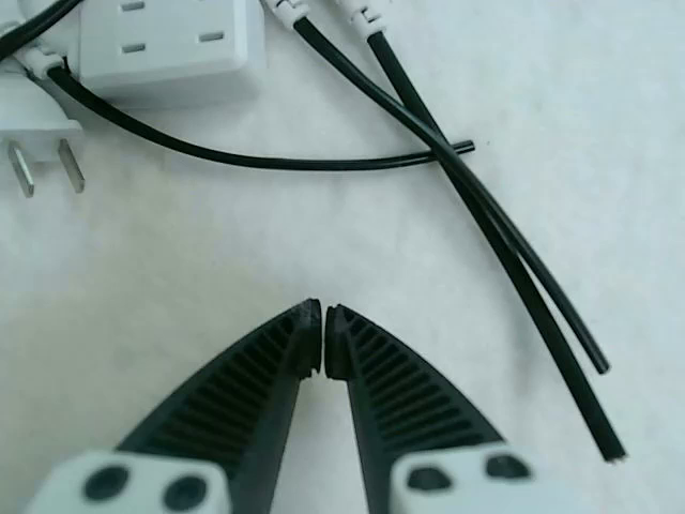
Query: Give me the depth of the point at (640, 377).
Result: 13 cm
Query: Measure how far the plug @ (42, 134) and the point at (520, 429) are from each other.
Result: 16 cm
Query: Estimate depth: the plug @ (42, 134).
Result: 14 cm
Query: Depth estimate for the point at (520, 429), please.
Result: 13 cm
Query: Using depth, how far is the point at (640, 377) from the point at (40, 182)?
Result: 18 cm
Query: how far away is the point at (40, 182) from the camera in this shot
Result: 14 cm
